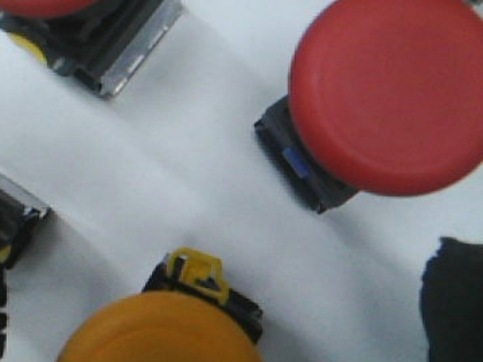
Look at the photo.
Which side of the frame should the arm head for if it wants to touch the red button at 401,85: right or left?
right

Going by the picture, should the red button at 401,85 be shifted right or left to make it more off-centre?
right

